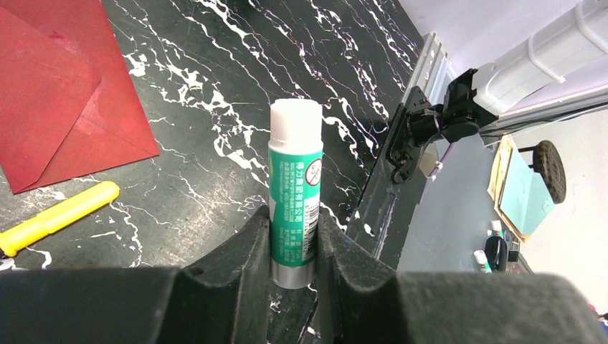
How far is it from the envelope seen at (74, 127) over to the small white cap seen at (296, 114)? 0.24m.
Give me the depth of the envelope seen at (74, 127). 0.25m.
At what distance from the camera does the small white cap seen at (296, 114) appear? 0.10m.
